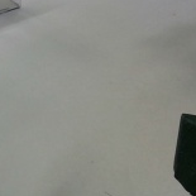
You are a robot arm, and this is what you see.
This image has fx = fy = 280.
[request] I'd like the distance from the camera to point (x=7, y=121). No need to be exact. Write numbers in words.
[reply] Nineteen centimetres.
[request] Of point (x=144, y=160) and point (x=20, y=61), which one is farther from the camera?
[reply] Point (x=20, y=61).
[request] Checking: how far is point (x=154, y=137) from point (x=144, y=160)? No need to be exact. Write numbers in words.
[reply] Three centimetres.
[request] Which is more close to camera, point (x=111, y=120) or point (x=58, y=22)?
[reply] Point (x=111, y=120).
